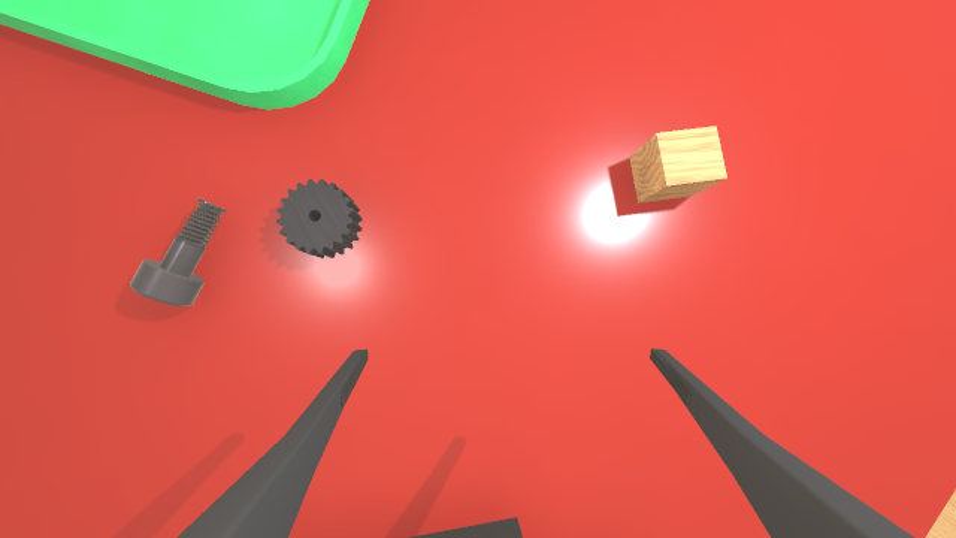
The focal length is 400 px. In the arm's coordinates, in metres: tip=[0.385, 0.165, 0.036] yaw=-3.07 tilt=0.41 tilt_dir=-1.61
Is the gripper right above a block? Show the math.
Block: at (677, 165)
Going straight down, the gripper lands at: (487, 335)
Offset right in the image ~ 0.104 m
Offset up in the image ~ 0.096 m
Image right, in the arm's axes = (cos(yaw), sin(yaw)) = (cos(-3.07), sin(-3.07)) = (-0.997, -0.072)
Image up, in the arm's axes = (-sin(yaw), cos(yaw)) = (0.072, -0.997)
Move = offset right * image right + offset up * image up = 0.104 * (-0.997, -0.072) + 0.096 * (0.072, -0.997) = (-0.097, -0.103) m
New position = tip + move = (0.385, 0.165) + (-0.097, -0.103) = (0.288, 0.062) m
Distance to move = sqrt((-0.097)**2 + (-0.103)**2) = 0.141 m
Lined up (within 0.02 m)? 0.141 >= 0.02, so no
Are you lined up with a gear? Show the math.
Gear: at (330, 224)
Going straight down, the gripper lands at: (487, 335)
Offset right in the image ~ -0.089 m
Offset up in the image ~ 0.063 m
Image right, in the arm's axes = (cos(yaw), sin(yaw)) = (cos(-3.07), sin(-3.07)) = (-0.997, -0.072)
Image up, in the arm's axes = (-sin(yaw), cos(yaw)) = (0.072, -0.997)
Move = offset right * image right + offset up * image up = -0.089 * (-0.997, -0.072) + 0.063 * (0.072, -0.997) = (0.093, -0.056) m
New position = tip + move = (0.385, 0.165) + (0.093, -0.056) = (0.478, 0.109) m
Distance to move = sqrt(0.093**2 + (-0.056)**2) = 0.109 m
Lined up (within 0.02 m)? 0.109 >= 0.02, so no
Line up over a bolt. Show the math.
Bolt: at (179, 260)
Going straight down, the gripper lands at: (487, 335)
Offset right in the image ~ -0.169 m
Offset up in the image ~ 0.041 m
Image right, in the arm's axes = (cos(yaw), sin(yaw)) = (cos(-3.07), sin(-3.07)) = (-0.997, -0.072)
Image up, in the arm's axes = (-sin(yaw), cos(yaw)) = (0.072, -0.997)
Move = offset right * image right + offset up * image up = -0.169 * (-0.997, -0.072) + 0.041 * (0.072, -0.997) = (0.171, -0.029) m
New position = tip + move = (0.385, 0.165) + (0.171, -0.029) = (0.556, 0.136) m
Distance to move = sqrt(0.171**2 + (-0.029)**2) = 0.173 m
Lined up before the move (within 0.02 m)? 0.173 >= 0.02, so no
